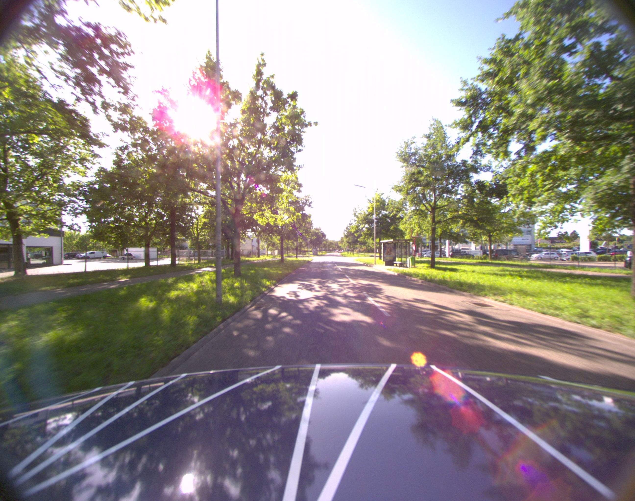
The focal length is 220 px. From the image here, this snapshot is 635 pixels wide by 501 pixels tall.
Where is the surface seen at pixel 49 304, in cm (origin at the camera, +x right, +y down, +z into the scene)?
(-774, 149, 641)

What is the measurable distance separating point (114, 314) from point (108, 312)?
0.78 m

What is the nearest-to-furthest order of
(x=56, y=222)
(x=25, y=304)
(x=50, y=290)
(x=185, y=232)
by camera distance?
(x=25, y=304)
(x=50, y=290)
(x=56, y=222)
(x=185, y=232)

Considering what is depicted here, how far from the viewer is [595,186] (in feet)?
18.1

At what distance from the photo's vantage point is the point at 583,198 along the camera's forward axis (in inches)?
207

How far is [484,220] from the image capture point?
46.8 ft

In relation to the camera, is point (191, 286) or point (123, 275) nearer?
point (191, 286)

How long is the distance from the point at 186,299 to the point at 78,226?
531 inches

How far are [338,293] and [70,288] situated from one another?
35.5 ft

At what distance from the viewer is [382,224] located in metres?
29.2

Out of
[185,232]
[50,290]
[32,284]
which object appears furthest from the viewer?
[185,232]

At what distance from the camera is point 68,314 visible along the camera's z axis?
5398 mm

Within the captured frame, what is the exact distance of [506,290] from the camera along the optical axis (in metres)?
8.04

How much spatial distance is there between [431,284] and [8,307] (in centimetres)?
1454

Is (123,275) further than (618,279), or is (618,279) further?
(123,275)

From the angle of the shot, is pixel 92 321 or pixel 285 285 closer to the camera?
pixel 92 321

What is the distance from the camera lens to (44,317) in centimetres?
502

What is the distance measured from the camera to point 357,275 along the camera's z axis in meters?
14.8

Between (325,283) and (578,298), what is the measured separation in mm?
8643

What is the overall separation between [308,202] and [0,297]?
21.7 meters

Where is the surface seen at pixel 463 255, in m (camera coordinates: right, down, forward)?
(24.38, 0.46, 37.46)

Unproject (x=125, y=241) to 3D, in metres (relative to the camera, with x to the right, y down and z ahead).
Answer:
(-16.50, -0.95, 19.00)

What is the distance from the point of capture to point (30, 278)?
39.4 feet
